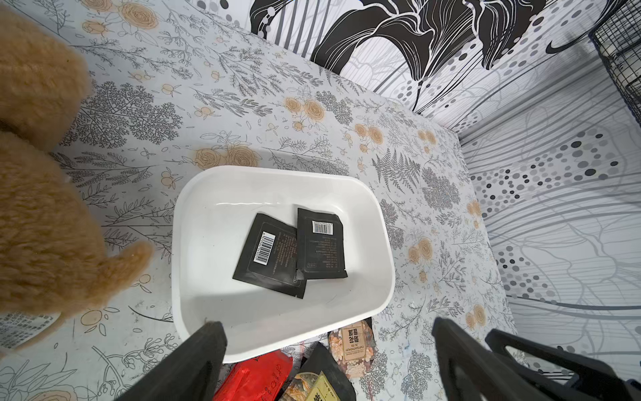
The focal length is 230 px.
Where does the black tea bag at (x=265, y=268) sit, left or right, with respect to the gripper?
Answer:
left
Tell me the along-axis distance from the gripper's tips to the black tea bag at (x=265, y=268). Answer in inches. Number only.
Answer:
5.6
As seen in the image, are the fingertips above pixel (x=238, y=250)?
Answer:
no
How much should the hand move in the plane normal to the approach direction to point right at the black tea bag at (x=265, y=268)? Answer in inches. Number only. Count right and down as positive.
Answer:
[-2.7, 3.9]
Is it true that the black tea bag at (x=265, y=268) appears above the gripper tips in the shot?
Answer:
yes
